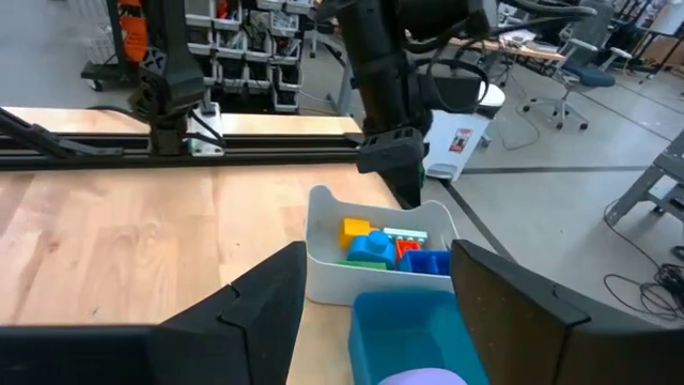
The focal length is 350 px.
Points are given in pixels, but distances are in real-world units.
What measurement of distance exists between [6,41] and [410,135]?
11.584 feet

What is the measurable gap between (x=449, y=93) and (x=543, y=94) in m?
4.661

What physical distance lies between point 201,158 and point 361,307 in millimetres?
371

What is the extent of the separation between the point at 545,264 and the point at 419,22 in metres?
1.966

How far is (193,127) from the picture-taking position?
0.577m

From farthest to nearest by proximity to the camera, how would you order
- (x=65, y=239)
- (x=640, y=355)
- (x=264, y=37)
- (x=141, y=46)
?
(x=141, y=46) → (x=264, y=37) → (x=65, y=239) → (x=640, y=355)

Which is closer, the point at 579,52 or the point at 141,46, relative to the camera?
the point at 141,46

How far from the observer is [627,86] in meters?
5.057

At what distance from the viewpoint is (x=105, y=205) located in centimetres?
46.4

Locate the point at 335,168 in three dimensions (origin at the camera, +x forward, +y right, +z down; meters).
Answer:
(0.652, -0.016, -0.049)

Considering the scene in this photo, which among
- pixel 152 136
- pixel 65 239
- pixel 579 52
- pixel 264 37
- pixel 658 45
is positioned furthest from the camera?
pixel 658 45

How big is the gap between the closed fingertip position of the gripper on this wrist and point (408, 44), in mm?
249

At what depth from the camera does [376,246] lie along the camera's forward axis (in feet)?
1.438

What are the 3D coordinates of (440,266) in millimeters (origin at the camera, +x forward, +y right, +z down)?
(409, 116, 86)

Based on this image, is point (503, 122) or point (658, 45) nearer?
point (503, 122)

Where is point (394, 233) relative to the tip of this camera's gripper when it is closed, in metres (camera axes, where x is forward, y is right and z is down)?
(0.375, 0.062, 0.037)

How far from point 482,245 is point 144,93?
5.897ft

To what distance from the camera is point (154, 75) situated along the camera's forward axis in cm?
45.5

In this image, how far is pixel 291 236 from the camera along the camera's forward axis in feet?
1.612

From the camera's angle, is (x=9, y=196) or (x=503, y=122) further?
(x=503, y=122)

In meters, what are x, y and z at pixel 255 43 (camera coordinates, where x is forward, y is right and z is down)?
(2.051, -0.526, -0.906)

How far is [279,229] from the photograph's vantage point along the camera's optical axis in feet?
1.633

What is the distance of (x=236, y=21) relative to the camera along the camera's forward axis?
1.898 meters

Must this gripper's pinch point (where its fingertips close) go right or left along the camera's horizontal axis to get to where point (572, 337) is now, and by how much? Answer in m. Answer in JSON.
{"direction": "right", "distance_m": 0.027}

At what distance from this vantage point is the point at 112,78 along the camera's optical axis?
2.261 metres

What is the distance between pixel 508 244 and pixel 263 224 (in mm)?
1783

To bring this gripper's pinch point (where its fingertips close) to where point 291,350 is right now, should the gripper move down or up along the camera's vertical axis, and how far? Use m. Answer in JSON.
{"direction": "down", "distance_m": 0.020}
